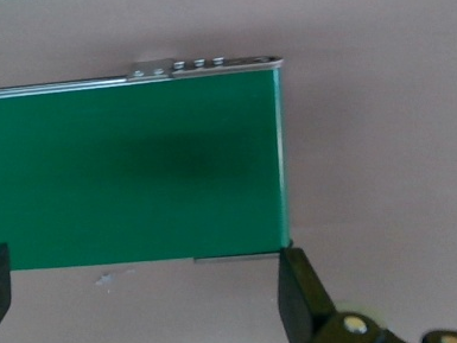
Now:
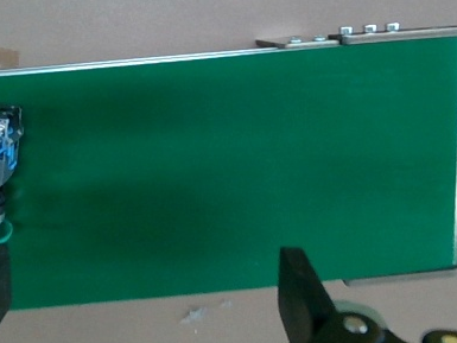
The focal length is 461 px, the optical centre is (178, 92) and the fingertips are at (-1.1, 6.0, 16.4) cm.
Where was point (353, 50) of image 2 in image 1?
[182, 83]
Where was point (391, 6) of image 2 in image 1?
[242, 29]
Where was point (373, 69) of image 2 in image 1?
[199, 97]
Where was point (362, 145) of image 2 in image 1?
[197, 157]
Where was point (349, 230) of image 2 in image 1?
[195, 221]
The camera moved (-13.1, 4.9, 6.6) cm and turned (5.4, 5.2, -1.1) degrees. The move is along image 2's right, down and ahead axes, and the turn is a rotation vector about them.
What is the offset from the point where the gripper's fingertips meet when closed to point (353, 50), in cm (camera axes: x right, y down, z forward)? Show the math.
Match in image 1: (182, 83)
Lens distortion: small
Without the rotation = (182, 83) rotated by (-5.4, -5.2, 1.1) degrees = (140, 126)
Parallax in x = 140 − 353 = -213 px
Pixels from centre = 140 − 178 = -38 px
Depth = (focal length × move right − pixels from centre × move ahead) / parallax = (461 × (-13.1) − (-38) × 6.6) / (-213) = (-6039.1 − (-250.8)) / (-213) = -5788.3 / (-213) = 27.2 cm
Right of the camera = (x − centre x) × depth / focal length = (353 − 178) × 27.2 / 461 = 10.3 cm
Down from the camera = (y − centre y) × depth / focal length = (50 − 92) × 27.2 / 461 = -2.5 cm
Offset = (right, down, depth) − fingertips = (10.3, -2.5, 27.2) − (-1.1, 6.0, 16.4) = (11.4, -8.5, 10.8) cm
Between the fingers? no
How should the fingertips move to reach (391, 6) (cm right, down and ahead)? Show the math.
Match in image 1: (242, 29)
Lens distortion: small
Without the rotation = (242, 29) rotated by (-5.4, -5.2, 1.1) degrees = (200, 74)
Parallax in x = 200 − 391 = -191 px
Pixels from centre = 200 − 178 = 22 px
Depth = (focal length × move right − pixels from centre × move ahead) / parallax = (461 × (-13.1) − 22 × 6.6) / (-191) = (-6039.1 − 145.2) / (-191) = -6184.3 / (-191) = 32.4 cm
Right of the camera = (x − centre x) × depth / focal length = (391 − 178) × 32.4 / 461 = 15.0 cm
Down from the camera = (y − centre y) × depth / focal length = (6 − 92) × 32.4 / 461 = -6.0 cm
Offset = (right, down, depth) − fingertips = (15.0, -6.0, 32.4) − (-1.1, 6.0, 16.4) = (16.1, -12.0, 16.0) cm
Between the fingers? no
